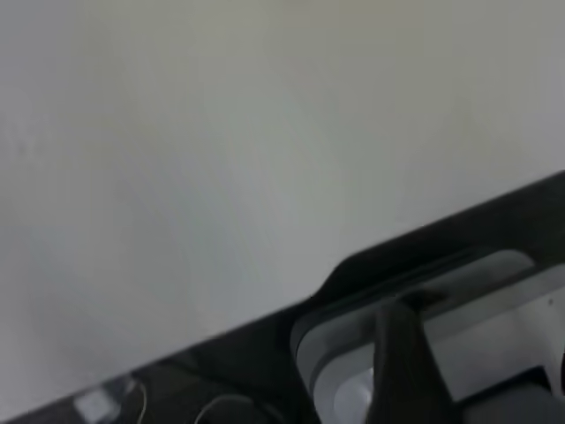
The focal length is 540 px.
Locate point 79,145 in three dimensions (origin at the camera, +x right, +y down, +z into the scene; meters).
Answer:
(-0.188, -0.066, 0.491)

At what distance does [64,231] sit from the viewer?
0.494 metres

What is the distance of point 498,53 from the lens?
0.541 m

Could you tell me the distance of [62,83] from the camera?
48.5 centimetres

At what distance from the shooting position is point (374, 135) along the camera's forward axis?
1.733 ft

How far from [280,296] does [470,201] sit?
21.3cm

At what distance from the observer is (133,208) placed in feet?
1.643

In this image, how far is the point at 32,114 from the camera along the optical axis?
0.483 m

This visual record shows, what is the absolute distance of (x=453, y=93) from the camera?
537 millimetres

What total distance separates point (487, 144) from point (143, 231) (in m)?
0.348

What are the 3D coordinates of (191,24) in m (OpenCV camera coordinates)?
(-0.089, -0.178, 0.498)

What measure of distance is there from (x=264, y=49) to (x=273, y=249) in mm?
190

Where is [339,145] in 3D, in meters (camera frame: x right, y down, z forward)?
(0.049, -0.071, 0.524)

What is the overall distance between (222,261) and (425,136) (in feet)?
0.768

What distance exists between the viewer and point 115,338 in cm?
50.6

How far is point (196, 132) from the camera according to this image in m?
0.504

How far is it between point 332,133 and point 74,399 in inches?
13.86

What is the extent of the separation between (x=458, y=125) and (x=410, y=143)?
0.170ft
